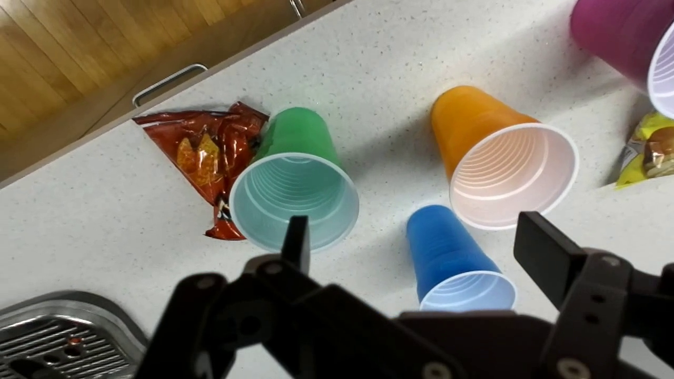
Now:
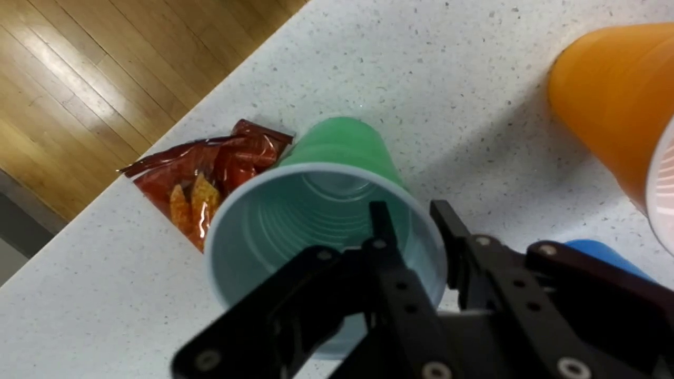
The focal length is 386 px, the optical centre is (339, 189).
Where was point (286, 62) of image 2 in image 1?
[272, 65]
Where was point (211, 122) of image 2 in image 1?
[210, 95]
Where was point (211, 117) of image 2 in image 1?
[210, 91]
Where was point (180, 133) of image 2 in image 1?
[184, 98]
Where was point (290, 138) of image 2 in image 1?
[267, 117]
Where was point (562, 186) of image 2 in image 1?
[431, 172]
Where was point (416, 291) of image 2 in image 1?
on the gripper
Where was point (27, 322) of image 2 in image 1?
[14, 222]
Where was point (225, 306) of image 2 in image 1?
[237, 221]
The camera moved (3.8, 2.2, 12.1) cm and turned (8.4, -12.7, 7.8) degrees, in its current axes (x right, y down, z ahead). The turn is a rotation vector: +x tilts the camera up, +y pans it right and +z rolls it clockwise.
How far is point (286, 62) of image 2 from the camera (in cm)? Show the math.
Same point in image 1: (272, 65)
Lens distortion: small
Without the rotation = (272, 65) rotated by (-8.4, 12.7, -7.8) degrees = (347, 131)
Shift in y = 131 − 62 = 69 px
Pixels from centre = 131 − 189 = -58 px
Depth = (focal length × move down − pixels from centre × move ahead) ÷ shift = (386 × 2.2 − (-58) × 12.1) ÷ 69 = (849.2 − (-701.8)) ÷ 69 = 1551 ÷ 69 = 22.5 cm
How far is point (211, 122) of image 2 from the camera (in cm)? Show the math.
Same point in image 1: (210, 95)
Lens distortion: small
Without the rotation = (210, 95) rotated by (-8.4, 12.7, -7.8) degrees = (295, 168)
Shift in x = 295 − 211 = 84 px
Pixels from centre = 295 − 339 = -44 px
Depth = (focal length × move right − pixels from centre × move ahead) ÷ shift = (386 × 3.8 − (-44) × 12.1) ÷ 84 = (1466.8 − (-532.4)) ÷ 84 = 1999.2 ÷ 84 = 23.8 cm
